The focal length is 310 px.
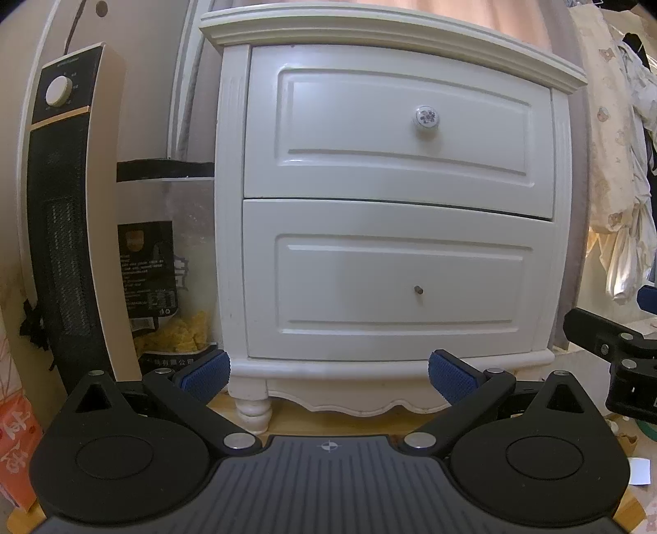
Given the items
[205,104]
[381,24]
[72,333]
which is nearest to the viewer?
[381,24]

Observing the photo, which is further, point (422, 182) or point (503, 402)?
point (422, 182)

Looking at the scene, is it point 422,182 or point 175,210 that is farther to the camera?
point 175,210

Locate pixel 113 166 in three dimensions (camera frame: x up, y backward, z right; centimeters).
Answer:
(14.7, -31.0, -28.2)

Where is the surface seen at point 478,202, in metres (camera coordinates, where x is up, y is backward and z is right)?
(0.090, -0.326, 0.177)

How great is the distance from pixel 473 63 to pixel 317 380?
0.446m

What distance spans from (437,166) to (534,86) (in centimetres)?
20.5

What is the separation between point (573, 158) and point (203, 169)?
1053mm

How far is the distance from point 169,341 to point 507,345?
1.819ft

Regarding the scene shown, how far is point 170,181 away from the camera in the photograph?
1.378 feet

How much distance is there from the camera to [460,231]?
329 millimetres

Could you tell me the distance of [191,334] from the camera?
0.524 m

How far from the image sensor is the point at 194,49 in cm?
67.3

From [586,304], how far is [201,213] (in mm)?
1420

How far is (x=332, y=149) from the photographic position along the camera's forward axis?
1.026 feet

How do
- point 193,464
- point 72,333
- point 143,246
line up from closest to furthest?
point 193,464, point 72,333, point 143,246

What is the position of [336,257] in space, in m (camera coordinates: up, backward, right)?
(0.022, -0.337, 0.008)

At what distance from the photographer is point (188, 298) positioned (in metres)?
0.513

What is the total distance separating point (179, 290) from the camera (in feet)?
1.647

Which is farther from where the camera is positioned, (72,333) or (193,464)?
(72,333)

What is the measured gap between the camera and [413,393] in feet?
1.253

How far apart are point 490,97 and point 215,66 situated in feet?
2.387

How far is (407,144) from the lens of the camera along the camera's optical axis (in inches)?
12.23
